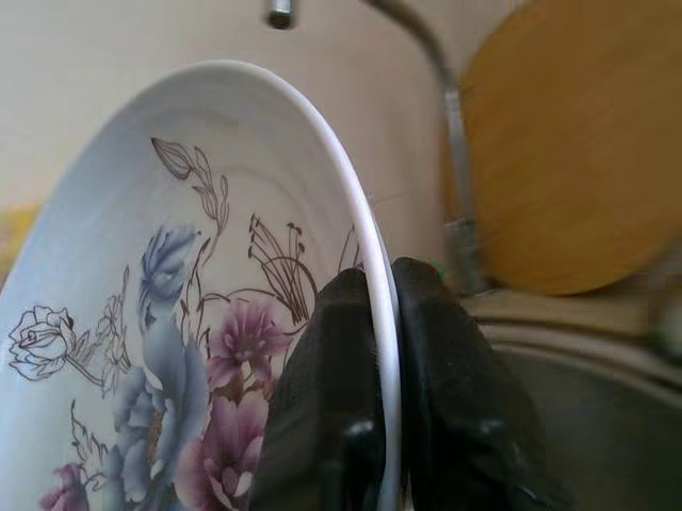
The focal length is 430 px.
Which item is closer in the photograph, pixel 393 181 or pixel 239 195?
pixel 239 195

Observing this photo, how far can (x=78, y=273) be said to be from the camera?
0.190 m

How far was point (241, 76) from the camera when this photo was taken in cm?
11.6

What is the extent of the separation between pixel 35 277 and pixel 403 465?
193 mm

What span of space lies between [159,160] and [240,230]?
0.163 ft

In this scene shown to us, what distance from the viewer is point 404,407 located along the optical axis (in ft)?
0.216

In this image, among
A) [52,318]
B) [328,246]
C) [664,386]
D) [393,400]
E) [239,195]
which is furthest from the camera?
[664,386]

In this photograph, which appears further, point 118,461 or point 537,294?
point 537,294

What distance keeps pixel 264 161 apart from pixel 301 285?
0.040 meters

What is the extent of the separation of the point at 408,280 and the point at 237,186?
0.084 m

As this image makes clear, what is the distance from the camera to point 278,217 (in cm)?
13.3

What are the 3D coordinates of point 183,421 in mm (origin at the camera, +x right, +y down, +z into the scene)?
(-50, 54, 136)

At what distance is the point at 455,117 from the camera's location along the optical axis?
1.516 ft

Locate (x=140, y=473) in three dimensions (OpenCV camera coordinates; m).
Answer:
(-0.066, 0.073, 0.140)

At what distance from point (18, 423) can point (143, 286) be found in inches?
3.11

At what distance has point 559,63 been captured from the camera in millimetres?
418

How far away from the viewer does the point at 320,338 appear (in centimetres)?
6.7

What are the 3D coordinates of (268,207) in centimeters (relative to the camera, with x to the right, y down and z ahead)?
(-2.3, -1.4, 13.5)

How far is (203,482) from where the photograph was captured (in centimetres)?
12.3

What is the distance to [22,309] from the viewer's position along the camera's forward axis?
18.9 cm

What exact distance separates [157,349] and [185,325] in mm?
17

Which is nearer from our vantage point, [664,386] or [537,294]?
[664,386]

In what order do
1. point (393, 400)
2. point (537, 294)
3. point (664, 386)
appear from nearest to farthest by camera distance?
point (393, 400), point (664, 386), point (537, 294)
